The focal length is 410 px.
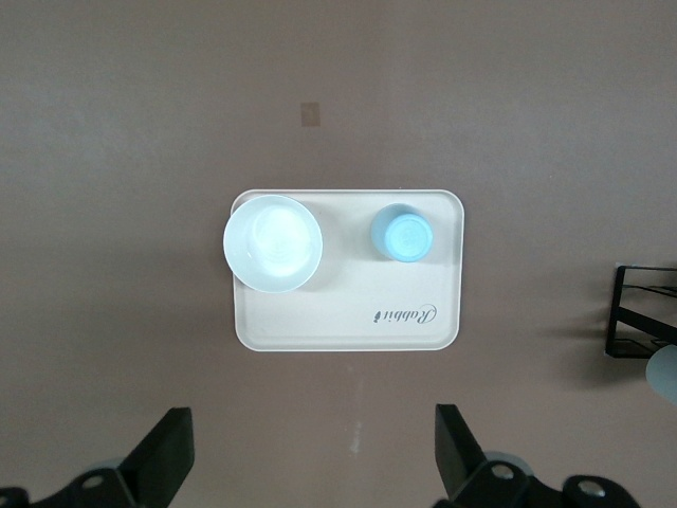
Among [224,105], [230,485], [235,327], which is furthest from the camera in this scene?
[230,485]

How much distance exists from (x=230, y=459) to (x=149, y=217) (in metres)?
0.366

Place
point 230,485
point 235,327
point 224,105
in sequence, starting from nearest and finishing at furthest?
point 224,105, point 235,327, point 230,485

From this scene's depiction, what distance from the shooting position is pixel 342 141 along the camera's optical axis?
0.529 meters

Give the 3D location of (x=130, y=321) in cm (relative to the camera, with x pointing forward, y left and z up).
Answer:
(56.3, 29.2, -8.6)

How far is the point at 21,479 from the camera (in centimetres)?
59.8

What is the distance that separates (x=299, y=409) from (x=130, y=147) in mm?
422

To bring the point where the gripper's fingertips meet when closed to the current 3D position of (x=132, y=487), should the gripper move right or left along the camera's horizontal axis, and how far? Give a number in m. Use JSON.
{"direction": "left", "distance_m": 0.046}

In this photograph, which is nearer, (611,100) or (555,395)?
(611,100)

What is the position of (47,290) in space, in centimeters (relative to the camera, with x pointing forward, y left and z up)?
(55.4, 40.2, -4.4)

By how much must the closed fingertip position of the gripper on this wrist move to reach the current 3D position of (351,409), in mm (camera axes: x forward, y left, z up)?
(424, -25, -154)

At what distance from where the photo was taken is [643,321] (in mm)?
508

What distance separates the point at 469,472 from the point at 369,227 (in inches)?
17.57

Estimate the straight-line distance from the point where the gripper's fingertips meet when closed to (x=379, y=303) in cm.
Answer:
40.4

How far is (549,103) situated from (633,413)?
18.20 inches

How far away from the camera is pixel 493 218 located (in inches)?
21.62

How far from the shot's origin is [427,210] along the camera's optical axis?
54.3cm

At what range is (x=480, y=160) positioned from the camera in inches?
21.10

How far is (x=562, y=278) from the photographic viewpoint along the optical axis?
56.4 centimetres

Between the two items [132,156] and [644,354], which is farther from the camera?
[644,354]

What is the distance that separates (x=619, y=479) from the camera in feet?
2.009

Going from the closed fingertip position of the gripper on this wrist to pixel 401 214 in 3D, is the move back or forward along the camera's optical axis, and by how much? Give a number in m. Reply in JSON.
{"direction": "forward", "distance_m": 0.299}

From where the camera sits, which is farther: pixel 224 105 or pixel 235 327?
pixel 235 327

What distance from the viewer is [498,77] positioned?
0.519 m

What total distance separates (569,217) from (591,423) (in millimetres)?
309

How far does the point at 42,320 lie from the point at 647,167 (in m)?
0.846

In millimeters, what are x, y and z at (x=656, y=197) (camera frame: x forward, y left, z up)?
(548, -424, 83)
